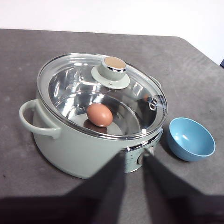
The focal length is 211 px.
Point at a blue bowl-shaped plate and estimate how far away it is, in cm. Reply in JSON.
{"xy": [192, 139], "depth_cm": 54.2}
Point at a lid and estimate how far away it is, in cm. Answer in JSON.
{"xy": [135, 93], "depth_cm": 47.5}
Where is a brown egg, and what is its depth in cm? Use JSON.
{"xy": [99, 115], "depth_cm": 41.2}
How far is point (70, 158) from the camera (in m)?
0.343
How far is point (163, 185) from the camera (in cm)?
8.5
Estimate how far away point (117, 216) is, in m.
0.103
